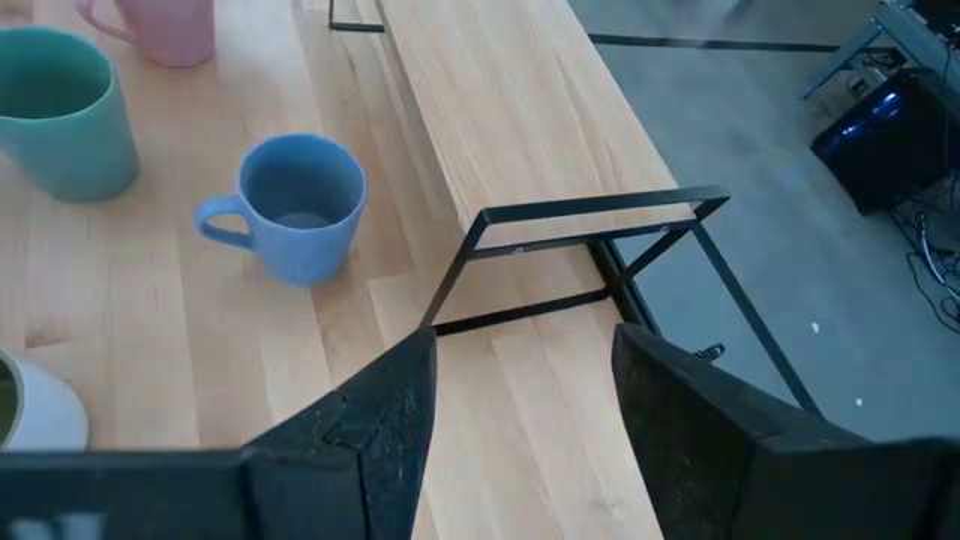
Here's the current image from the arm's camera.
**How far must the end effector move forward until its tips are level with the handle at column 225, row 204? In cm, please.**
22.9

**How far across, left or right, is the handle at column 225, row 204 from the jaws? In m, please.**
left 0.182

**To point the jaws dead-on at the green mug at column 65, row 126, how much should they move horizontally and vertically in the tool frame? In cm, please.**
left 28.1; up 3.3

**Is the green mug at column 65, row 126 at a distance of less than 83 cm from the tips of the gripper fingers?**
yep

